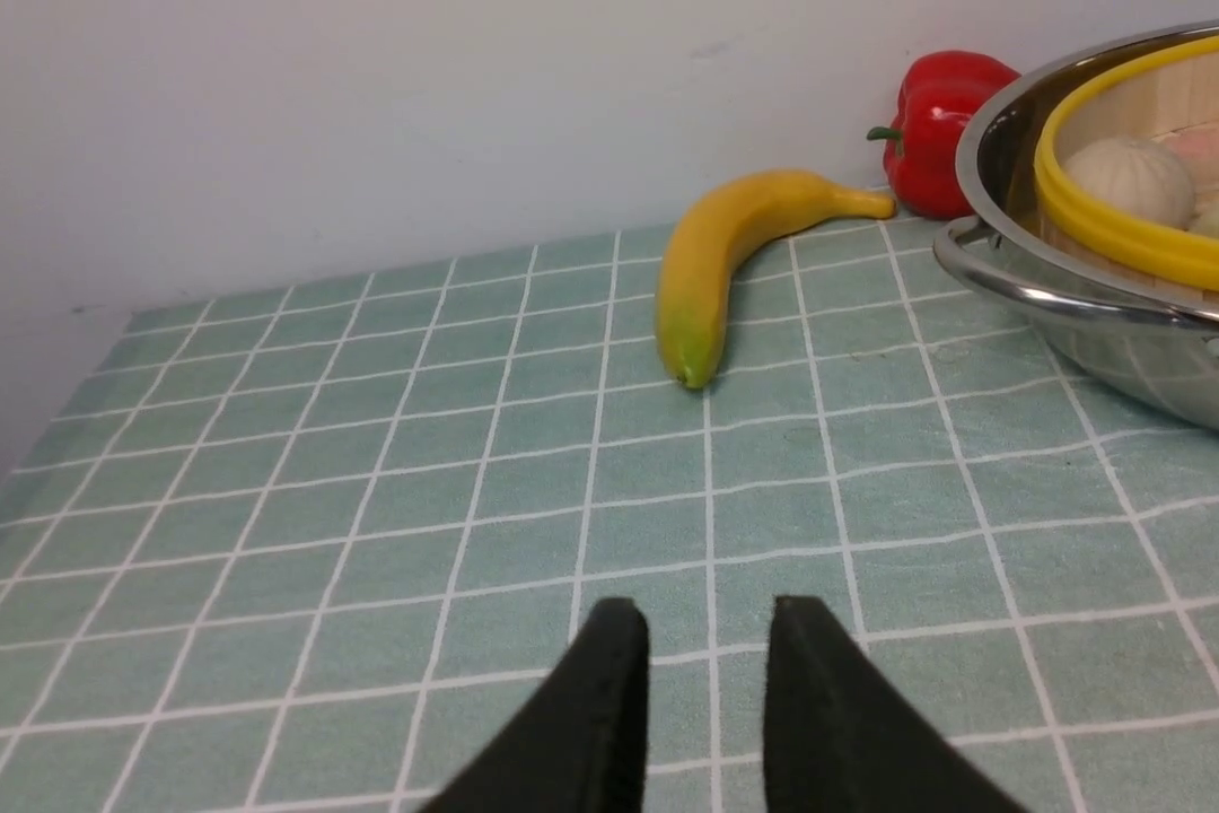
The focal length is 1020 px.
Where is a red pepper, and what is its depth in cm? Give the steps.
Location: (955, 80)
Opposite edges: (907, 207), (962, 51)
Size in pixels = sqrt((962 - 907)^2 + (207 - 51)^2) = 165 px
Actual size ≈ 7.7 cm
Depth = focal length * actual size / size in pixels = 1020 * 7.7 / 165 = 47.6 cm
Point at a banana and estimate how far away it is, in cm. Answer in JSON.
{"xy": [769, 204], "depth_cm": 50.4}
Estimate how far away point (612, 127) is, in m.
0.526
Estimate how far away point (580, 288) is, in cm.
51.4
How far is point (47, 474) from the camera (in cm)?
45.0
